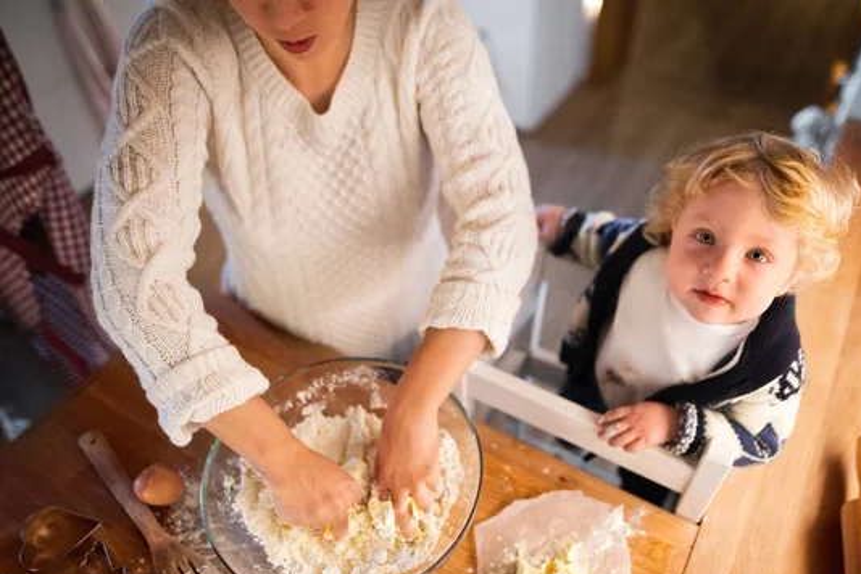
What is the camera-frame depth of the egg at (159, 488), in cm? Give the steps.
Opposite edges: (133, 485), (185, 485)
Actual size parallel to the image plane ≈ 6.3 cm
Size in pixels = 185 − 133 = 52 px
Focal length ≈ 650 px
Depth = focal length × actual size / size in pixels = 650 × 6.3 / 52 = 78.8 cm
